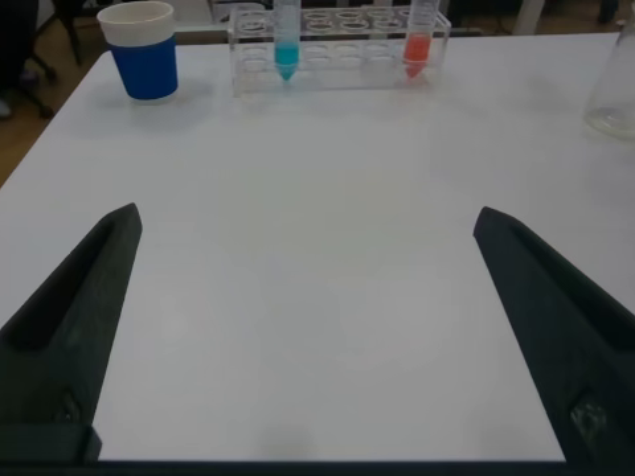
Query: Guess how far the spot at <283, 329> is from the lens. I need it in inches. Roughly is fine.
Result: 10 inches
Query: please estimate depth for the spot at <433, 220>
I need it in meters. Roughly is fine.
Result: 0.34 meters
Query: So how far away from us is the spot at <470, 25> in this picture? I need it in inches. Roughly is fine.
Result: 114 inches
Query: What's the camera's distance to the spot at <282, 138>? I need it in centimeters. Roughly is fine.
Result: 42 centimeters
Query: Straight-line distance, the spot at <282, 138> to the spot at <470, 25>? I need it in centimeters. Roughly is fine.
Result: 298 centimeters
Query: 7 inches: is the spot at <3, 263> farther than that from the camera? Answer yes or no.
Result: yes
